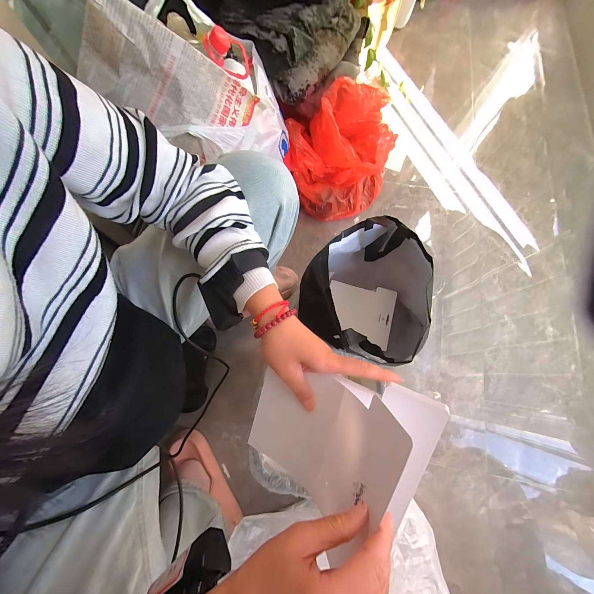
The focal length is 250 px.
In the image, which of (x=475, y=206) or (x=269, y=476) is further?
(x=475, y=206)

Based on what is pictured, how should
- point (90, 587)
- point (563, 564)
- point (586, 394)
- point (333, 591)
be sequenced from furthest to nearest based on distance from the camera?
point (586, 394), point (563, 564), point (90, 587), point (333, 591)

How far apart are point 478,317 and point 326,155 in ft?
2.085

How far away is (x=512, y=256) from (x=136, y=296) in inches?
39.65

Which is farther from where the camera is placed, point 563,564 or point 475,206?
point 475,206

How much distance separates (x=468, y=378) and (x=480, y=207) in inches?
22.37

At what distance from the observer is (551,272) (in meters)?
0.741

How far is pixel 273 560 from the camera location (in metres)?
0.165

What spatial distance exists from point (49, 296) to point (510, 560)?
0.964m

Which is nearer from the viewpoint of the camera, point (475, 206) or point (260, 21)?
point (260, 21)

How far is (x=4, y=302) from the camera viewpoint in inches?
5.98

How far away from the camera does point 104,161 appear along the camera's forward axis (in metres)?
0.198

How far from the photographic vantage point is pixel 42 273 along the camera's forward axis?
0.188 metres

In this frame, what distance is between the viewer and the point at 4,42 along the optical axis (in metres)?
0.146

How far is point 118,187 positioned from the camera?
222mm

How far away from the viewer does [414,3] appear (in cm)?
113.5

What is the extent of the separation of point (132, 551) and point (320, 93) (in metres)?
0.963

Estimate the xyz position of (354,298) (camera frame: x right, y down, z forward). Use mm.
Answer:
(156, 3, 680)

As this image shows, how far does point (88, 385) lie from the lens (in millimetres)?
224

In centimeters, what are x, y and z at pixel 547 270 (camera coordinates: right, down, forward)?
(74.1, -7.9, 74.1)

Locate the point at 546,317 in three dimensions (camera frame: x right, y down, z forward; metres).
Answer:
(0.699, 0.056, 0.702)

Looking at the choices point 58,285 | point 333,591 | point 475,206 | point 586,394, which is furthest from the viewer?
point 475,206

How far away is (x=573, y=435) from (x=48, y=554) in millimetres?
1022
